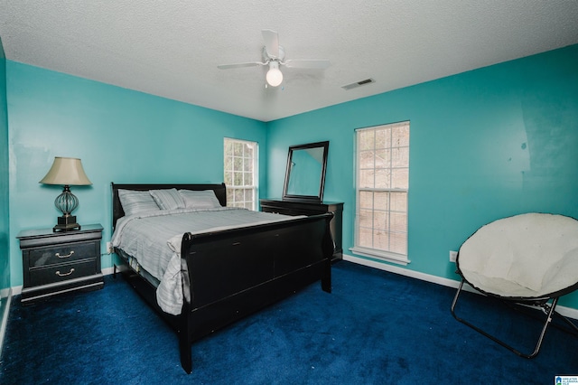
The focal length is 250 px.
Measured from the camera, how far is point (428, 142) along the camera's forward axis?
10.3 feet

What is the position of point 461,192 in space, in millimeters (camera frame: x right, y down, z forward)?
(2007, 5, 2895)

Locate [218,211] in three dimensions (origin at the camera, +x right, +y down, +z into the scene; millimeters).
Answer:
(-1022, 267, 3594)

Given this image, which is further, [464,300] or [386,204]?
[386,204]

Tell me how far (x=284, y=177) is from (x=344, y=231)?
1.63m

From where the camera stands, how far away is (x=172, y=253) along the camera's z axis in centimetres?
179

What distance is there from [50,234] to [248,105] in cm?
299

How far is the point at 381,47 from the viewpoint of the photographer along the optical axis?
91.2 inches

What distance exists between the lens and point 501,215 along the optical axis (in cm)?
264

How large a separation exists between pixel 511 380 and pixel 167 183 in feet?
13.7

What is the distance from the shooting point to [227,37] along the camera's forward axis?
2148mm

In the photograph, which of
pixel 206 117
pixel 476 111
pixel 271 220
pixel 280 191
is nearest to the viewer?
pixel 271 220

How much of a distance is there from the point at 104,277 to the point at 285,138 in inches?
140

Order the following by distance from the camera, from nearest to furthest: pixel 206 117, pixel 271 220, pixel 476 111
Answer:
pixel 271 220 → pixel 476 111 → pixel 206 117

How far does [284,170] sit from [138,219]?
8.88 feet

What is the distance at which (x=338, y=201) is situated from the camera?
4.03m

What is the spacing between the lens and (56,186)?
2918 mm

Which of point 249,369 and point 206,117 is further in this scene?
point 206,117

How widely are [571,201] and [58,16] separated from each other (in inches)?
182

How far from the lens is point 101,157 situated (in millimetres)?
3211

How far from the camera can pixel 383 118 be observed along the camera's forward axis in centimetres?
351

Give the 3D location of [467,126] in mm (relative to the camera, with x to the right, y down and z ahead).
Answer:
(2026, -744, 2832)

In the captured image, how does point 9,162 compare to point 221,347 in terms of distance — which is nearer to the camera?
point 221,347
